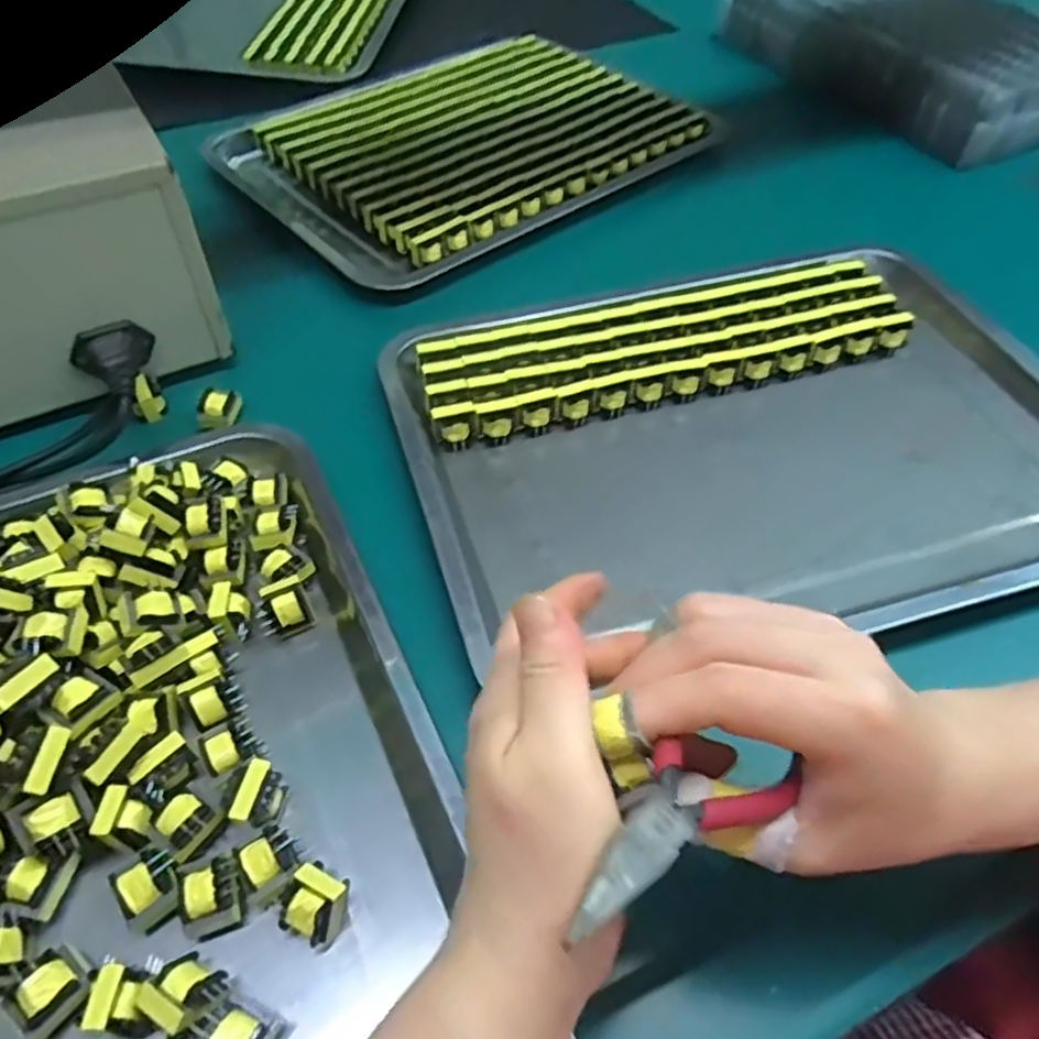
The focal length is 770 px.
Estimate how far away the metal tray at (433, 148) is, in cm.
67.6
